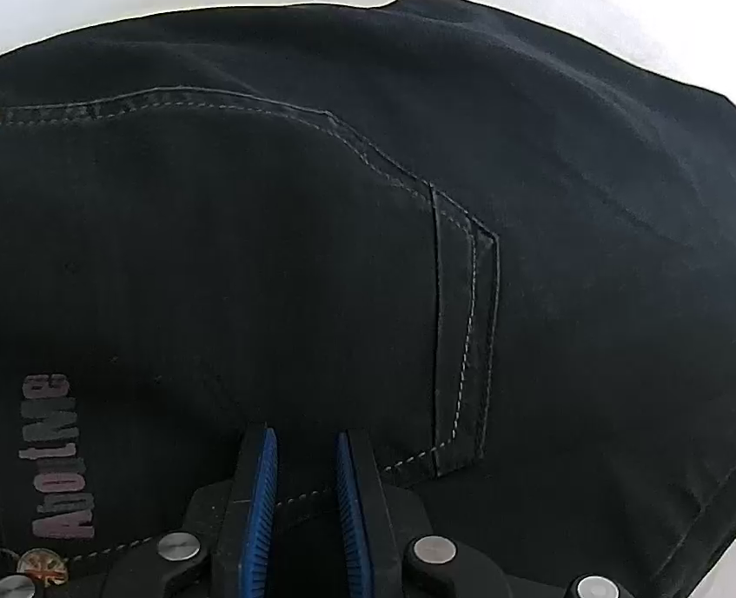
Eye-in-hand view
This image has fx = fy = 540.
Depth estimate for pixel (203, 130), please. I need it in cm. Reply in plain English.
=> Roughly 13.8 cm.
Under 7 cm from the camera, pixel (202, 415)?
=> no
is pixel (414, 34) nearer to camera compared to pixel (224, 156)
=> no
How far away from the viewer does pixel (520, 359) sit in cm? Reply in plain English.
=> Around 15.5 cm.
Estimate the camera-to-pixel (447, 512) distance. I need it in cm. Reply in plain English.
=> Roughly 13.5 cm from the viewpoint.
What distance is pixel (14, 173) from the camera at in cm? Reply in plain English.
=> About 11.5 cm from the camera.
